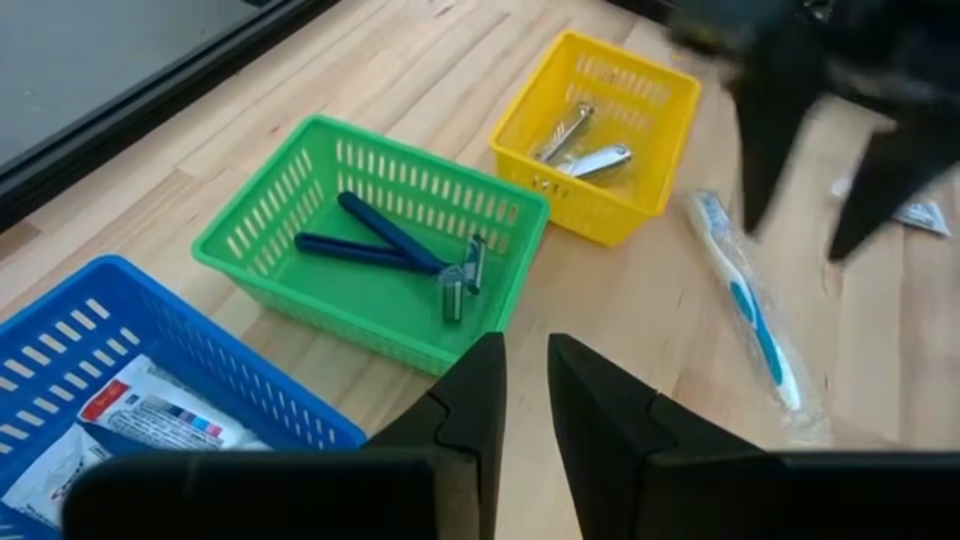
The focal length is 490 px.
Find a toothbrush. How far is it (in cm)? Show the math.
Location: (705, 209)
Edges: (696, 193), (802, 405)
Span in pixels = √((802 − 696)² + (405 − 193)²) = 237 px
Real span ≈ 16.2 cm
Depth = focal length × real span ÷ span in pixels = 490 × 16.2 ÷ 237 = 33.5 cm
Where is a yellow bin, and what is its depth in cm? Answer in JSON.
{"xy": [641, 95], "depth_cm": 37.9}
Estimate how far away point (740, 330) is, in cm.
31.5
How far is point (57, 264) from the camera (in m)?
0.27
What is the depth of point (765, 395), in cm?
29.3
